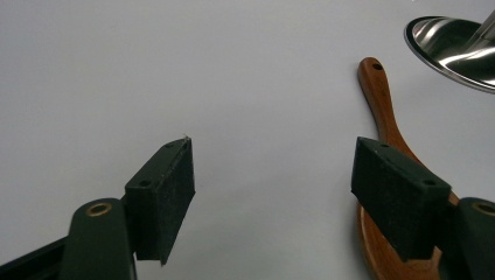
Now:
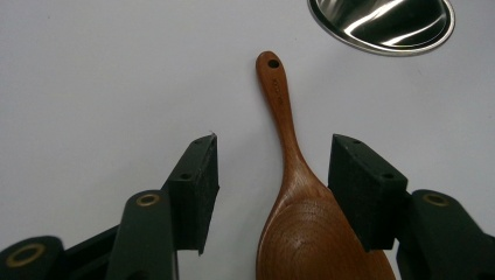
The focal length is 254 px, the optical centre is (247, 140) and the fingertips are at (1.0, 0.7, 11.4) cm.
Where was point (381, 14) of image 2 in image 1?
[478, 56]
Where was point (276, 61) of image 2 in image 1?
[379, 65]
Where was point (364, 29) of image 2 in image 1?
[459, 64]
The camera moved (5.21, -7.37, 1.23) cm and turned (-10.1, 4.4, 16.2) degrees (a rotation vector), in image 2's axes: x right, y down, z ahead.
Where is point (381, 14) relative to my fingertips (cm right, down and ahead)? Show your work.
Same point in image 1: (478, 56)
Lens distortion: small
Without the rotation = (478, 56) rotated by (10.1, -4.4, -16.2) degrees = (426, -53)
Shift in y = -53 - 14 = -67 px
Pixels from centre = -53 - 140 = -193 px
Depth = (focal length * move down - pixels from centre * move ahead) / shift = (254 * (-7.37) - (-193) * 1.23) / (-67) = (-1871.98 - (-237.39)) / (-67) = -1634.59 / (-67) = 24.4 cm
Right of the camera: about 13.0 cm
Down from the camera: about -12.3 cm
From the fingertips = (right, down, depth) - fingertips = (13.0, -12.3, 24.4) - (1.0, 0.7, 11.4) = (12.0, -13.0, 13.0) cm
Would closing now pinch that exact spot? no
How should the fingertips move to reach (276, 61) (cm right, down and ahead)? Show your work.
Same point in image 1: (379, 65)
Lens distortion: small
Without the rotation = (379, 65) rotated by (10.1, -4.4, -16.2) degrees = (332, -17)
Shift in y = -17 - 61 = -78 px
Pixels from centre = -17 - 140 = -157 px
Depth = (focal length * move down - pixels from centre * move ahead) / shift = (254 * (-7.37) - (-157) * 1.23) / (-78) = (-1871.98 - (-193.11)) / (-78) = -1678.87 / (-78) = 21.5 cm
Right of the camera = (x - centre x) * depth / focal length = (276 - 247) * 21.5 / 254 = 2.5 cm
Down from the camera = (y - centre y) * depth / focal length = (61 - 140) * 21.5 / 254 = -6.7 cm
From the fingertips = (right, down, depth) - fingertips = (2.5, -6.7, 21.5) - (1.0, 0.7, 11.4) = (1.5, -7.4, 10.1) cm
Would closing now pinch that exact spot? no
